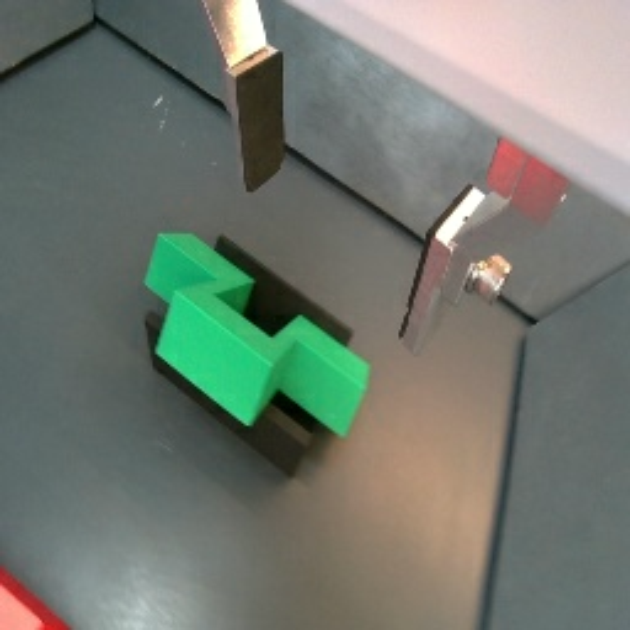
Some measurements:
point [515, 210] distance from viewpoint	0.092m
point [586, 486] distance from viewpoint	0.269m
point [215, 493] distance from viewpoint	0.255m
